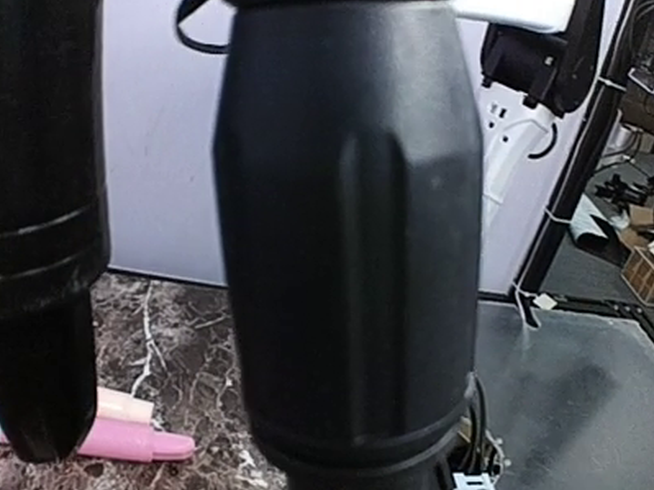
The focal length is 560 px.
- How far into the scene is pixel (172, 477), counting from the camera?
- The depth of pixel (172, 477) is 17.3 inches.
- Is it more than 13 inches from the camera to pixel (513, 479)? Yes or no?
- Yes.
- Which is further into the scene, pixel (584, 264) or pixel (130, 259)?
- Of pixel (584, 264) and pixel (130, 259), the more remote from the camera is pixel (584, 264).
- How far does the camera sit from pixel (125, 223)?
- The camera is separated from pixel (125, 223) by 28.1 inches.
- For this image, determine the depth of pixel (569, 159).
- The distance from the camera to pixel (569, 159) is 28.0 inches.
- how far pixel (458, 461) from pixel (569, 159)
- Taking depth into account, pixel (458, 461) and pixel (569, 159) are 16.9 inches apart.
